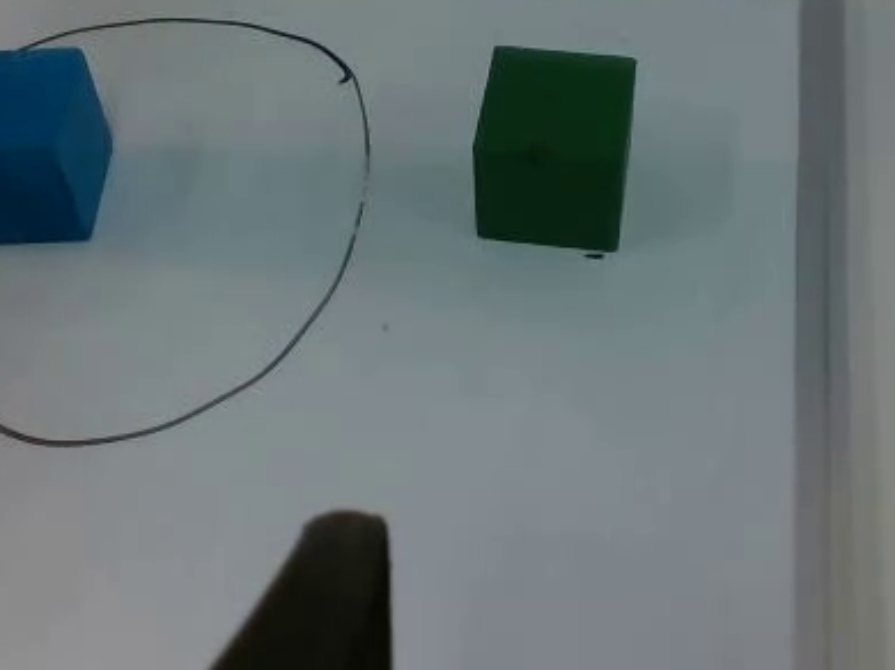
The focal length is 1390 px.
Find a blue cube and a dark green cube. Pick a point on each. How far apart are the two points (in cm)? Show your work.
Blue cube: pixel (14, 145), depth ≈ 46.5 cm
Dark green cube: pixel (554, 125), depth ≈ 45.6 cm
Difference across the image ≈ 17.8 cm
Depth difference = 46.5 - 45.6 = 0.9 cm
Straight-line distance = √(difference across the image² + depth difference²) = √(17.8² + 0.9²) = 17.8 cm
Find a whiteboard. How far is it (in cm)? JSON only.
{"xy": [579, 434], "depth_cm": 43.6}
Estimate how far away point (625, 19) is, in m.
0.568
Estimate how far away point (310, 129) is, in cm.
53.6
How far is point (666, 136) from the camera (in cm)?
52.1
